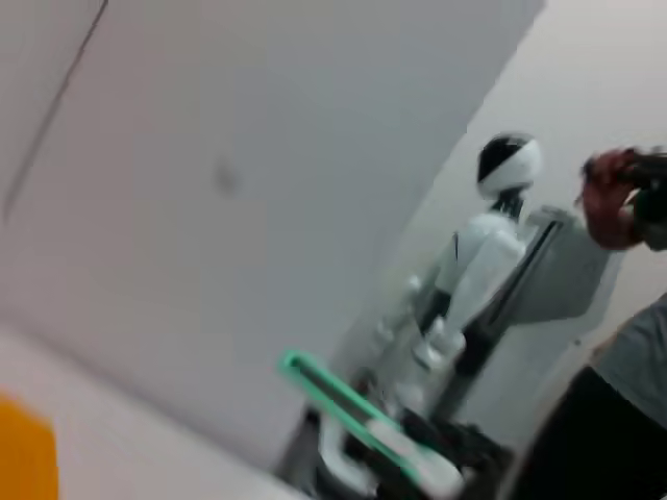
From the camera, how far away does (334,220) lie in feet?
2.332

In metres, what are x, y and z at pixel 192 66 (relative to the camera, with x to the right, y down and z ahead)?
(-0.144, -0.200, 0.684)

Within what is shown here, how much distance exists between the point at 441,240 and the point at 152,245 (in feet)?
5.460

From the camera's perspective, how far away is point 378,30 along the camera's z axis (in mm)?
670

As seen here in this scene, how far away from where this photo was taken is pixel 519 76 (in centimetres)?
223.9

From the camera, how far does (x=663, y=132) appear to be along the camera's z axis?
2.255 meters

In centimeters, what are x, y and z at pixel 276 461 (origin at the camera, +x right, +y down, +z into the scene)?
(-5.3, 22.2, 67.6)

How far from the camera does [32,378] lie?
535 millimetres

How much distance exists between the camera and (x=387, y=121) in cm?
68.8

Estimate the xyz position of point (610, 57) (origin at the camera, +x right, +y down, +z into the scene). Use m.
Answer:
(0.986, -0.679, 2.231)

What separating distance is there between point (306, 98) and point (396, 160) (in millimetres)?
118

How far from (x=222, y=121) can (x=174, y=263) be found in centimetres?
16.9

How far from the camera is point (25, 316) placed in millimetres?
600

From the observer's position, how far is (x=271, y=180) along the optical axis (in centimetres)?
70.4

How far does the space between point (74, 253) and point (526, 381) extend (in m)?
1.636

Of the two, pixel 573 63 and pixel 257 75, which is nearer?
pixel 257 75

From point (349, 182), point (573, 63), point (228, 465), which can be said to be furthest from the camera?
point (573, 63)

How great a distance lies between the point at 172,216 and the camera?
2.346 ft

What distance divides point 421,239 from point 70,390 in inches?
73.18

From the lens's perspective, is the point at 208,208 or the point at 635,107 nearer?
the point at 208,208

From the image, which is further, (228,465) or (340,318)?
(340,318)

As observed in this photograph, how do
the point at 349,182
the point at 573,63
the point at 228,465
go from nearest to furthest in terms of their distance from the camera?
the point at 228,465
the point at 349,182
the point at 573,63

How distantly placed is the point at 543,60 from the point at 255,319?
6.122 ft
